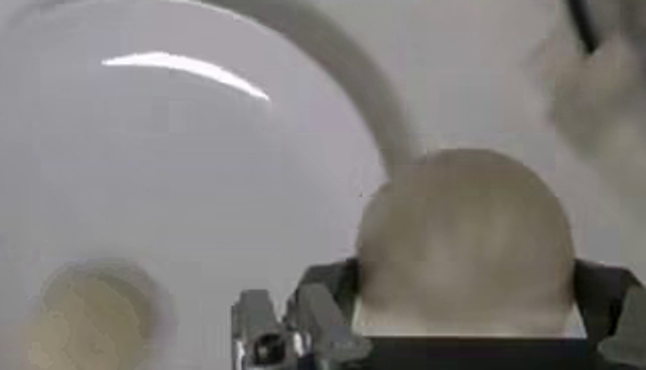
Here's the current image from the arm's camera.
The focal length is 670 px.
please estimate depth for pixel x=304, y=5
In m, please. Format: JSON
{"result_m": 0.446}

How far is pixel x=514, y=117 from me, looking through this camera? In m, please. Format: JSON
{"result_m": 0.461}

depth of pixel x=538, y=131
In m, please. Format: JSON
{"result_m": 0.463}

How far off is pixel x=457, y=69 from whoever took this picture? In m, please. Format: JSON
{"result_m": 0.453}

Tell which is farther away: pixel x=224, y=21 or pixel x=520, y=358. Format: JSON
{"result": "pixel x=224, y=21"}

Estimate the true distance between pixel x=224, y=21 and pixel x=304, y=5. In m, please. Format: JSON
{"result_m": 0.056}

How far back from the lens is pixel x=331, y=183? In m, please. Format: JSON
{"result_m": 0.466}

